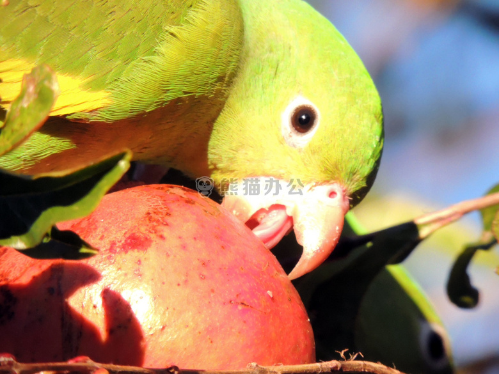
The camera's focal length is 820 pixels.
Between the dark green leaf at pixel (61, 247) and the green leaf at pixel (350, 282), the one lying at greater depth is the green leaf.
